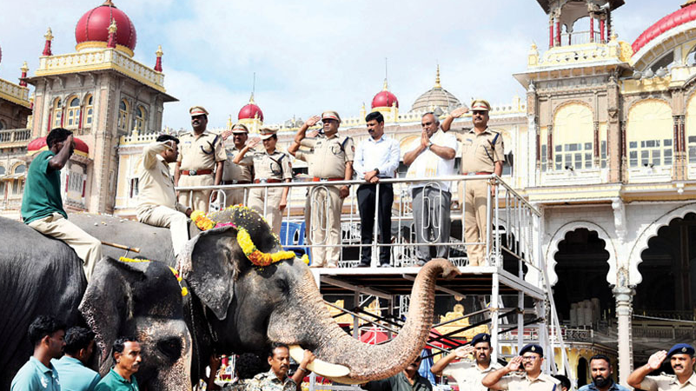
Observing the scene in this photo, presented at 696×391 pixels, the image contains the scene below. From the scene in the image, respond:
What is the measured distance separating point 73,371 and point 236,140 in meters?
5.24

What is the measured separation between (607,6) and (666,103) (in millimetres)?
3587

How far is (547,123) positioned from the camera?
80.2 feet

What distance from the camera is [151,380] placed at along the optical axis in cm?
488

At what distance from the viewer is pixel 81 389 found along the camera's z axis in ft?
14.1

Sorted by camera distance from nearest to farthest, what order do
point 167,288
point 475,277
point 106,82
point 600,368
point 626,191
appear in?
1. point 167,288
2. point 600,368
3. point 475,277
4. point 626,191
5. point 106,82

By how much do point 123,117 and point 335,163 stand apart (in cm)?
2684

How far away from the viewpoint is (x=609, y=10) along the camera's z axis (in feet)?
83.0

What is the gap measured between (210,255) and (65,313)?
1119 millimetres

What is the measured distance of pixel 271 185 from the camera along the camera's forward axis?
786 cm

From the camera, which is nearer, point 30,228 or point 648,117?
point 30,228

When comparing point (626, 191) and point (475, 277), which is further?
point (626, 191)

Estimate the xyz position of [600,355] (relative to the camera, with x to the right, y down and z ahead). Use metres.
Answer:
(1.95, 1.24, 6.13)

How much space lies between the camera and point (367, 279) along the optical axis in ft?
26.5

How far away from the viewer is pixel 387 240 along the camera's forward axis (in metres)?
8.08

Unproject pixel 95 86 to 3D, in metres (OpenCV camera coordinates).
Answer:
(-10.57, -4.56, 32.81)

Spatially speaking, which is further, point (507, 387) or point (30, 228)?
point (507, 387)

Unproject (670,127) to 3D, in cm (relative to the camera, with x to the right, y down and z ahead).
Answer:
(946, -200, 2342)

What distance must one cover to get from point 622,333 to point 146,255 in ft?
64.7

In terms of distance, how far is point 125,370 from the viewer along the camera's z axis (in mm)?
4445

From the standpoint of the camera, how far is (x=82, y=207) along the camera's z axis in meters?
31.3

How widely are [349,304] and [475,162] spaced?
20.6m

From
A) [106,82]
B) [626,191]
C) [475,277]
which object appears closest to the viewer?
[475,277]
